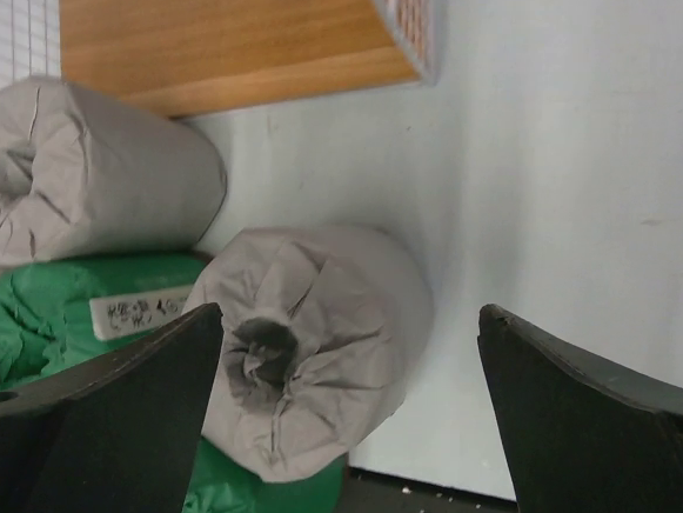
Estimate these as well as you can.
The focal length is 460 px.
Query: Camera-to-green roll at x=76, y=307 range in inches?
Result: 8.8 inches
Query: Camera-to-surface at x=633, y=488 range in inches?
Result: 2.6 inches
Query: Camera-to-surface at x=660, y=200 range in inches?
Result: 9.0 inches
